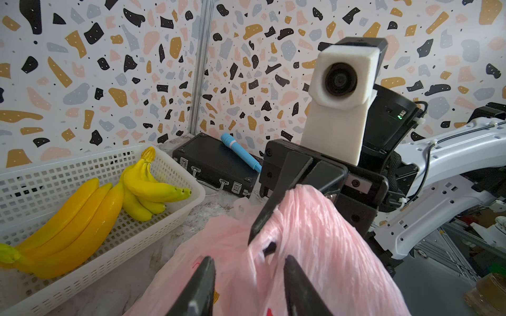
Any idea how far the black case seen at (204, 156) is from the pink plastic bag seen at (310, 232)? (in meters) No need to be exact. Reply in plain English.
0.56 meters
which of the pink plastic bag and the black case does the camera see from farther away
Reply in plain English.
The black case, it's more distant.
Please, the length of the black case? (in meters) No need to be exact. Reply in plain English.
That's around 0.30 meters.
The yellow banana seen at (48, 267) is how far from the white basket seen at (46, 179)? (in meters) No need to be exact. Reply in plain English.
Somewhere around 0.18 meters.
